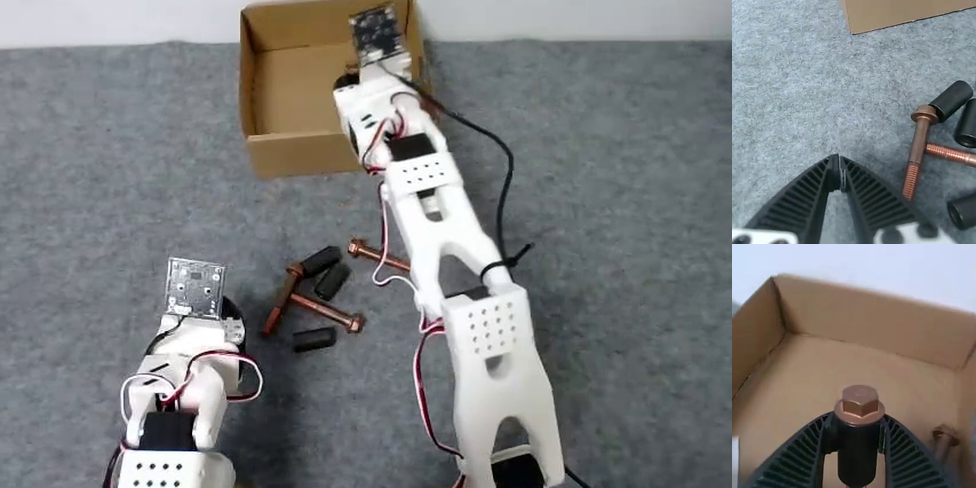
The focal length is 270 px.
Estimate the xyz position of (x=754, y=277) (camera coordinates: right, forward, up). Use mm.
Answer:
(-109, 303, 97)

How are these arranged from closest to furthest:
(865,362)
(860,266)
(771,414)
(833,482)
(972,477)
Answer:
(972,477), (833,482), (771,414), (860,266), (865,362)

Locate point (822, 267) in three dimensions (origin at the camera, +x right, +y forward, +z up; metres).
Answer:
(-0.030, 0.265, 0.096)

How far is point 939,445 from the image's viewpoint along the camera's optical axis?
0.20m

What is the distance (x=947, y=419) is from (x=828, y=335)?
14.6 cm

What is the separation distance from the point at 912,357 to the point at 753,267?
0.634ft

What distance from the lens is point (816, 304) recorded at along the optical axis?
260mm

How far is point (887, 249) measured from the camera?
0.23 metres

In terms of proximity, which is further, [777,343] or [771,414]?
[777,343]

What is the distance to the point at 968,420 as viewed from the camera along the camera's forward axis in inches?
8.24

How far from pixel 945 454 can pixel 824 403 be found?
10.9 cm

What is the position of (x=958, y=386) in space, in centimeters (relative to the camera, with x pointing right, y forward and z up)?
(10.2, 25.3, -2.0)

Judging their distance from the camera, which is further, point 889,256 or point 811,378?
point 811,378

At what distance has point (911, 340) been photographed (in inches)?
10.26

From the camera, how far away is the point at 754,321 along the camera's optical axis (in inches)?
9.35

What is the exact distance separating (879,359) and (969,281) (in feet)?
0.36

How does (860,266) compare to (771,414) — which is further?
(860,266)

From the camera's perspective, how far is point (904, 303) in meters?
0.24

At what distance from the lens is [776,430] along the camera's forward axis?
8.54 inches

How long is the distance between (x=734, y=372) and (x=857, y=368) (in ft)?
0.36

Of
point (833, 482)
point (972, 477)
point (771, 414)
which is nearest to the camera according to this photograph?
point (972, 477)

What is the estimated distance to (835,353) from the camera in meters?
0.28

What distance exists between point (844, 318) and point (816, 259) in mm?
61
